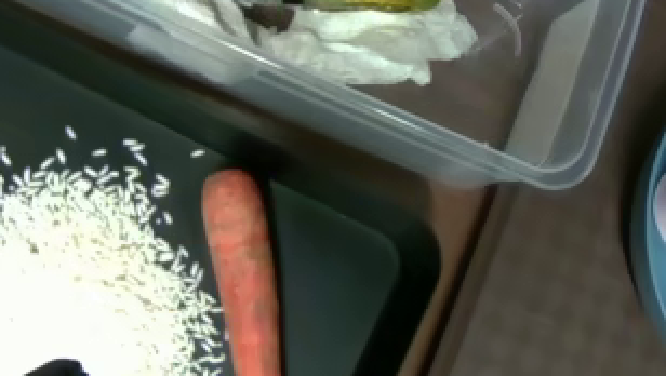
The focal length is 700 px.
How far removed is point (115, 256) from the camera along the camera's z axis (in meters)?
0.33

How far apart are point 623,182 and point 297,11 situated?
0.655 feet

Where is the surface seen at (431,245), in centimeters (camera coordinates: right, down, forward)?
(4.8, 2.7, 33.9)

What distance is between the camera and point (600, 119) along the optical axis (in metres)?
0.27

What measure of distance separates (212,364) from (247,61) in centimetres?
14.3

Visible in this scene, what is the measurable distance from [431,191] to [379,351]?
0.273ft

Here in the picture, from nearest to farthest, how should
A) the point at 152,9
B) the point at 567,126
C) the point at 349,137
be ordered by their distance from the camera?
1. the point at 152,9
2. the point at 567,126
3. the point at 349,137

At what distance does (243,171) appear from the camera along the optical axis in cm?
32.8

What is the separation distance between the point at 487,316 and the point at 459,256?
0.110ft

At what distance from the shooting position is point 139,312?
33.1cm

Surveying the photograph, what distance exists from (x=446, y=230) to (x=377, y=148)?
0.194 ft

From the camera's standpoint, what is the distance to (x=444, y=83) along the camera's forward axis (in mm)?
364

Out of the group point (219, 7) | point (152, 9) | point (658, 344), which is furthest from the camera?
point (658, 344)

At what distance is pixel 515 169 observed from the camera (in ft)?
0.87

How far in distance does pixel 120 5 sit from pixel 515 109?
8.09 inches

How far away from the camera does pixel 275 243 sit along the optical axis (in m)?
0.34

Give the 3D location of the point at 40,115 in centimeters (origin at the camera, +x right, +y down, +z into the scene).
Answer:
(-13.2, -3.4, 33.8)

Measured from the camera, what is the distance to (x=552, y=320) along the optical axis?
1.171 ft

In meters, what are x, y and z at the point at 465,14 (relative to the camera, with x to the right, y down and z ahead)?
(0.072, -0.094, 0.370)

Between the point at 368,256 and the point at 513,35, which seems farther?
the point at 513,35

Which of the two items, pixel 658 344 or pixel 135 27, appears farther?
pixel 658 344

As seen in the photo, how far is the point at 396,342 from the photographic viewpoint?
335 mm
